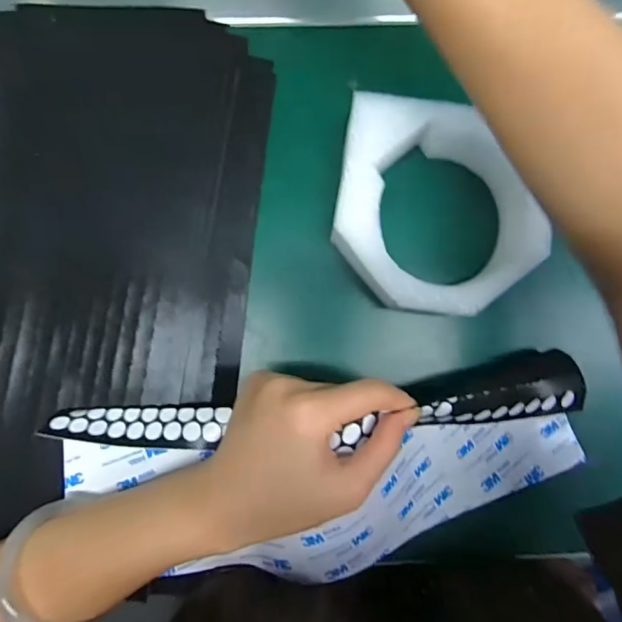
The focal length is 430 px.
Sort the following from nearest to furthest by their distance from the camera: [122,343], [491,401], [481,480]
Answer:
[491,401]
[481,480]
[122,343]

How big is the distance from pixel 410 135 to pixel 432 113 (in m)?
0.018

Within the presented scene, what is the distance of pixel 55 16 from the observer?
0.898 feet

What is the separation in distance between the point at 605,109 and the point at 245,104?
0.650 ft

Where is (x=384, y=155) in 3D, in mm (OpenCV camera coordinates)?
(42, -89, 247)

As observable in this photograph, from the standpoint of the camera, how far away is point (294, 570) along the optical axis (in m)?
0.239

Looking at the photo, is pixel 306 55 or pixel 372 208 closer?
pixel 372 208

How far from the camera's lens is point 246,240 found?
27.3 cm

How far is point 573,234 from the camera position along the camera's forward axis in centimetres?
17.9

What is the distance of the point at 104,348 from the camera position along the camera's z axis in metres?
0.301

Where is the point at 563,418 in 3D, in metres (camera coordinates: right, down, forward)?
(0.158, 0.068, 0.272)

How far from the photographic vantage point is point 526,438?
0.886 ft

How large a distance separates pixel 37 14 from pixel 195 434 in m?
0.278

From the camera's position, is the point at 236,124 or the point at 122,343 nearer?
the point at 236,124

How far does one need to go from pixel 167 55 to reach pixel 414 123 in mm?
169

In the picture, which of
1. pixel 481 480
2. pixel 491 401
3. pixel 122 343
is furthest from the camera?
pixel 122 343

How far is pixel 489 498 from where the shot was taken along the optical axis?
0.265 meters

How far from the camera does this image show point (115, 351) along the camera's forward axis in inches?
11.97

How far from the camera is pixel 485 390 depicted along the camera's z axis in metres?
0.228

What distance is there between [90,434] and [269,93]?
0.232 metres

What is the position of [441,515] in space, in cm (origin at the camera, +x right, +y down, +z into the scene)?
(7.8, 12.2, 25.8)

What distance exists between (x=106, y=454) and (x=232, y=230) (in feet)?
0.501

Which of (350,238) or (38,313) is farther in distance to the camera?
(38,313)
